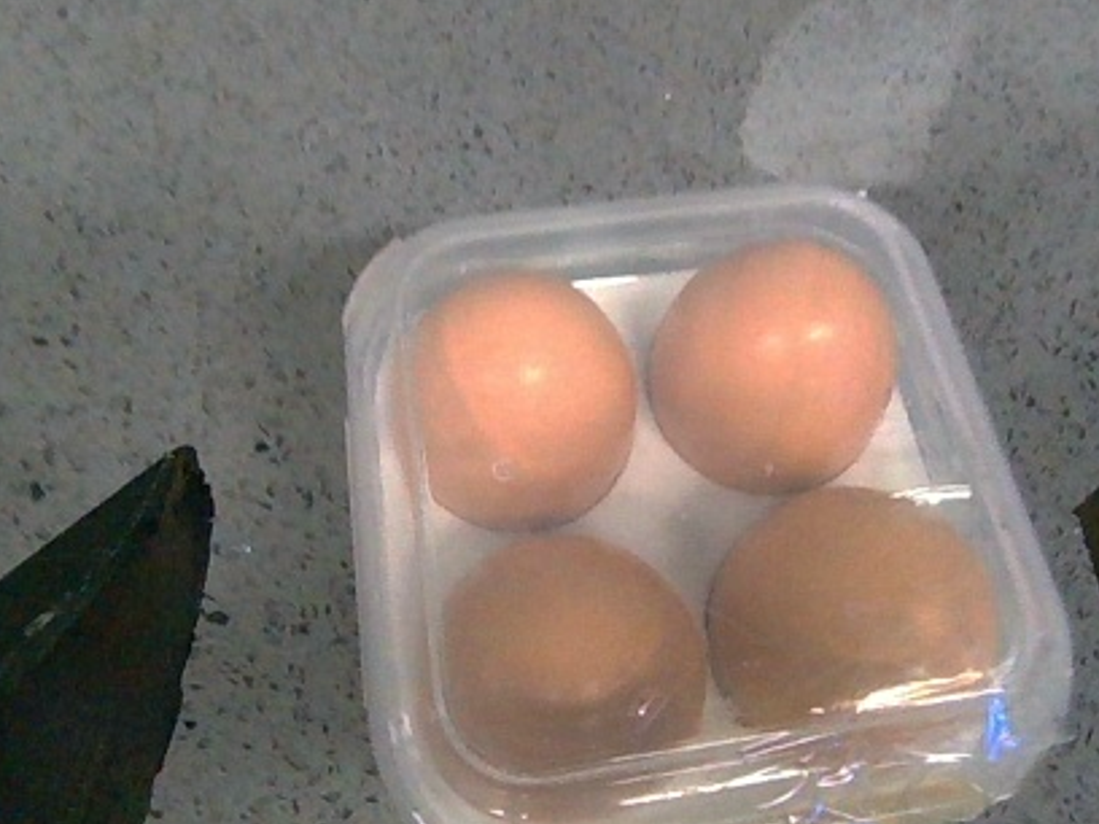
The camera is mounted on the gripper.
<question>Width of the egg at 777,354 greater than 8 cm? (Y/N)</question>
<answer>N</answer>
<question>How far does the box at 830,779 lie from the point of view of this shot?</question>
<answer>14 cm</answer>
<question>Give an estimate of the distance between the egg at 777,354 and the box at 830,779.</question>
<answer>6 cm</answer>
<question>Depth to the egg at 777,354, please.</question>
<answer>17 cm</answer>
